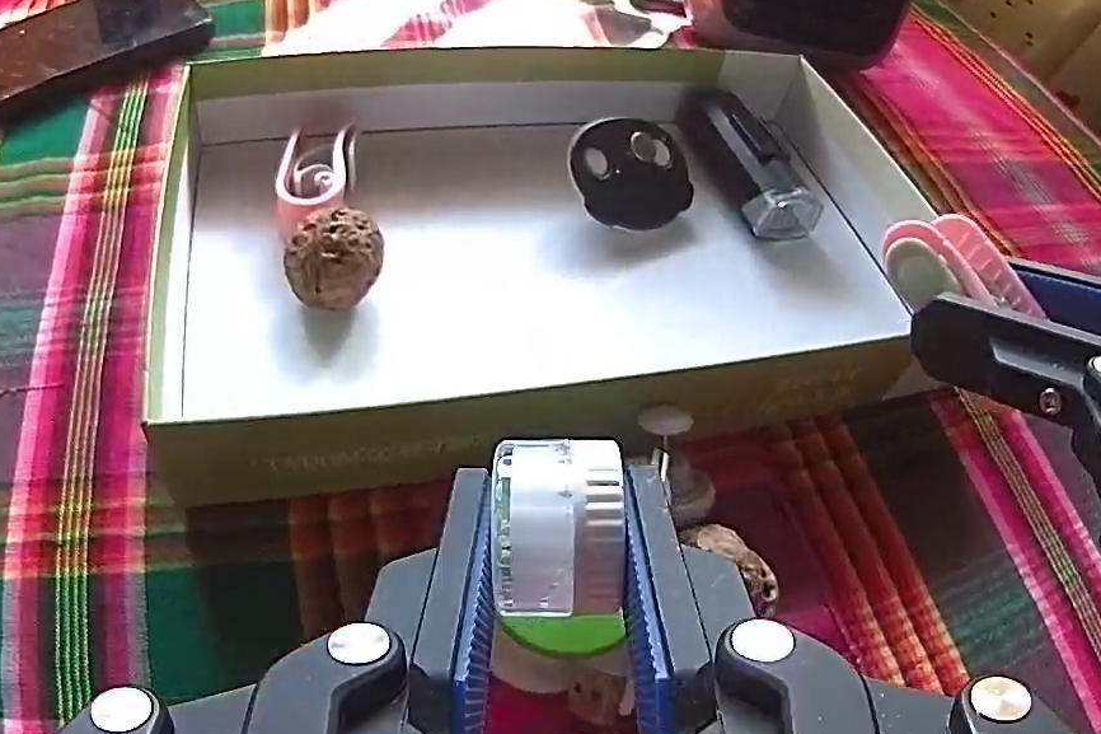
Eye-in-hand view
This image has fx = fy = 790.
Q1. To get the walnut located at 337,249 onto the phone located at 19,66, is the required image direction down or up?
[A] down [B] up
A1. [B] up

Q2. Which way across the photo must the green-and-white box located at 506,318 be dragged so that it reaches the phone located at 19,66? Select right or left.
[A] left [B] right
A2. [A] left

Q3. Seen from the wrist camera, is moving the phone located at 19,66 toward the walnut located at 337,249 a move to the right or to the left?
[A] left [B] right
A3. [B] right

Q4. If you start at the green-and-white box located at 506,318 and move toward the phone located at 19,66 in the picture, do you go down or up?
[A] up [B] down
A4. [A] up

